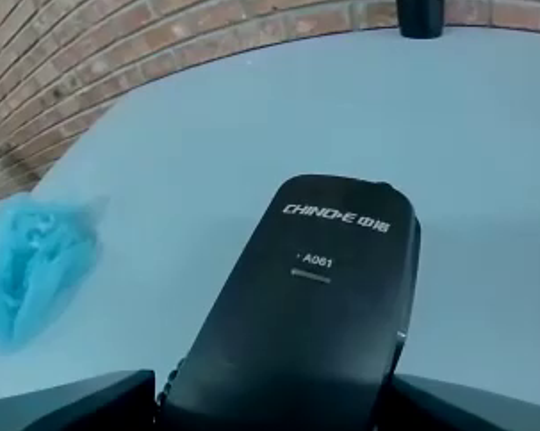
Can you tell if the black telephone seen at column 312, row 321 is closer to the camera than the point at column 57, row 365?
Yes.
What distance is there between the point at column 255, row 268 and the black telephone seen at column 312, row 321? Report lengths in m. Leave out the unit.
0.03
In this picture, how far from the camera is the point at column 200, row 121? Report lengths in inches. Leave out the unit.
12
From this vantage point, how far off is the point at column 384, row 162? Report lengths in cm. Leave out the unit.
18
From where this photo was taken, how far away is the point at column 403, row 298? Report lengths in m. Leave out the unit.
0.09
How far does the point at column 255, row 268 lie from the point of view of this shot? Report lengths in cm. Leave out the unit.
10
